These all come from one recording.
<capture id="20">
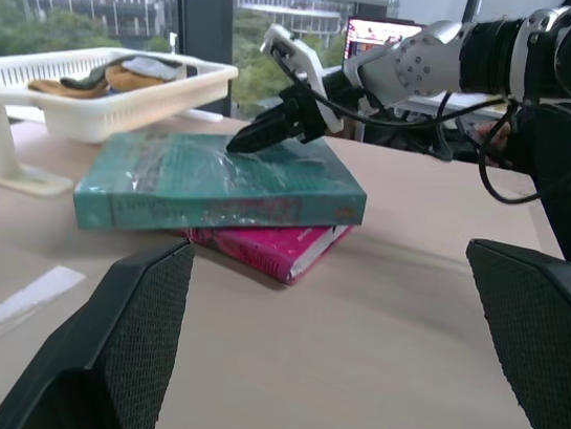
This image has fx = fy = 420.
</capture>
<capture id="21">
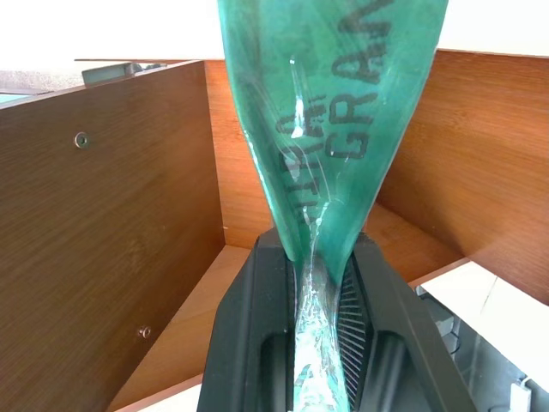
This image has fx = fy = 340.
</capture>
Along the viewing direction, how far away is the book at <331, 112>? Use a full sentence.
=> Measured from the camera, the book at <331, 112> is 6.8 cm away.
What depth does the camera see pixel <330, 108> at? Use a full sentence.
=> In camera coordinates, pixel <330, 108> has a depth of 6.8 cm.
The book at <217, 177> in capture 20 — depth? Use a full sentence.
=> The book at <217, 177> in capture 20 is at a depth of 37.3 cm.
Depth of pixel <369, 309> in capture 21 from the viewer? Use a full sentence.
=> From where the picture was taken, pixel <369, 309> in capture 21 is about 6.4 cm away.
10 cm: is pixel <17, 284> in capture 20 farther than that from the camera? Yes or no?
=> Yes.
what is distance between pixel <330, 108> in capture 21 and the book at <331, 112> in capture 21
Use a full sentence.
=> Pixel <330, 108> in capture 21 and the book at <331, 112> in capture 21 sit about 0.1 cm from each other.
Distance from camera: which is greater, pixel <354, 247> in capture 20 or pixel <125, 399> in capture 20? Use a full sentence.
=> Between pixel <354, 247> in capture 20 and pixel <125, 399> in capture 20, the one lying at greater depth is pixel <354, 247> in capture 20.
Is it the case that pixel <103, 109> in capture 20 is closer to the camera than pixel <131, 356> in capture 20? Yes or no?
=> No.
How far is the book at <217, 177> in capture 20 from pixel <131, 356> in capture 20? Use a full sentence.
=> Measured in 3D, the distance from the book at <217, 177> in capture 20 to pixel <131, 356> in capture 20 is 31.4 cm.
